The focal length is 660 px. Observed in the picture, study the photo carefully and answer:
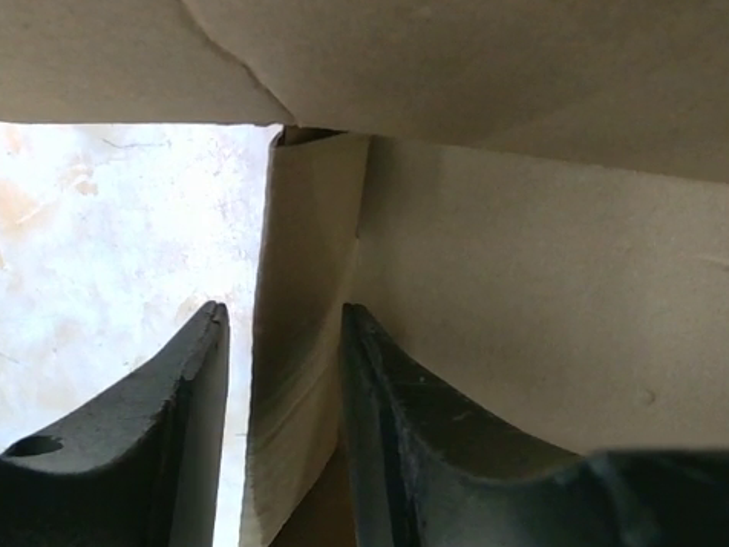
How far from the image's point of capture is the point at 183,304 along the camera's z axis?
0.612ft

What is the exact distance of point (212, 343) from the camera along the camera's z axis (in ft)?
0.376

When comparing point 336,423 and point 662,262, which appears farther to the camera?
point 336,423

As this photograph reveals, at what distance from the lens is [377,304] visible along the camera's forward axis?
0.572 ft

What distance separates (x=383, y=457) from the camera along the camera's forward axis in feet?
0.252

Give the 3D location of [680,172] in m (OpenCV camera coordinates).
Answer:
(0.066, -0.022, 0.147)

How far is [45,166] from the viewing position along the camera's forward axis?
0.594 ft

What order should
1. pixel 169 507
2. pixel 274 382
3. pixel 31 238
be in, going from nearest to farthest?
1. pixel 169 507
2. pixel 274 382
3. pixel 31 238

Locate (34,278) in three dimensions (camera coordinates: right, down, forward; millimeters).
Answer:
(-102, 2, 194)

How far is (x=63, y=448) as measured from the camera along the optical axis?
6.9cm

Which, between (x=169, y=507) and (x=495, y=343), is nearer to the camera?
(x=169, y=507)

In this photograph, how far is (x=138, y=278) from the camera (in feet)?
0.612

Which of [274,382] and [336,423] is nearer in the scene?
[274,382]

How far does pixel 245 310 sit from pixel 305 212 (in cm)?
5.9

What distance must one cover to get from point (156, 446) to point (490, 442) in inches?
1.49

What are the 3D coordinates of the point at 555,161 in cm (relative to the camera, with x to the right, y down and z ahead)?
(4.3, -2.6, 15.5)

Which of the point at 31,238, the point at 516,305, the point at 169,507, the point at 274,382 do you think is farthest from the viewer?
the point at 31,238

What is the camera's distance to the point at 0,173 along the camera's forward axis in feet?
0.606

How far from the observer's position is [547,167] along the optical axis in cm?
15.6

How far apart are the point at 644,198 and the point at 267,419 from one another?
0.316 feet

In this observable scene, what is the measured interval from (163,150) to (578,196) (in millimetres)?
105

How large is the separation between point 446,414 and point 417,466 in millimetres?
22

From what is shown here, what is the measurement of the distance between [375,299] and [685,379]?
7.4 centimetres
